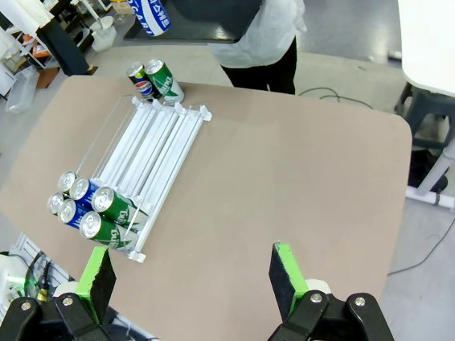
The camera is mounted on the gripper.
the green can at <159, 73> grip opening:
47mm.
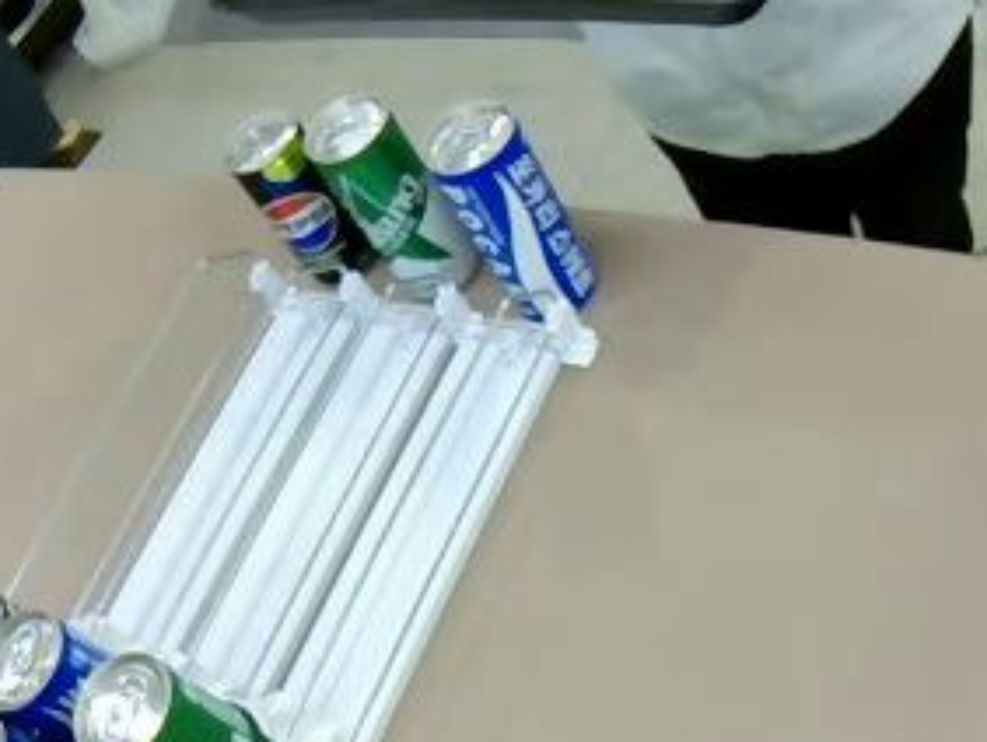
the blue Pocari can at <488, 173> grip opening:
51mm.
